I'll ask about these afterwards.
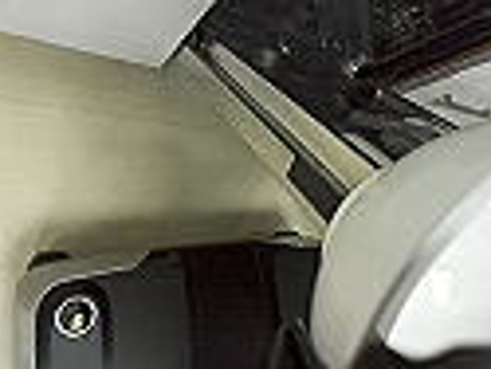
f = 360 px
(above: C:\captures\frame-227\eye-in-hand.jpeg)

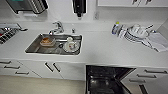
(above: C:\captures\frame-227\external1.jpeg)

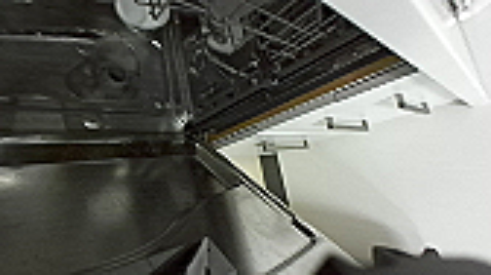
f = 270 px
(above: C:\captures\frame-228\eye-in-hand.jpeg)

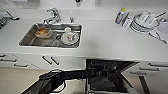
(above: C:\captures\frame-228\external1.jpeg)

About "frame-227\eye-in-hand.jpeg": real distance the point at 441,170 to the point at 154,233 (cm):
79.3
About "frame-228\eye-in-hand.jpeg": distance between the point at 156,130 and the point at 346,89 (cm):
57.2
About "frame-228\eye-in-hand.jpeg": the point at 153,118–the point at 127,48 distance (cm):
24.0
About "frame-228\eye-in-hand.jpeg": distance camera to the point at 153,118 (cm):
84.4
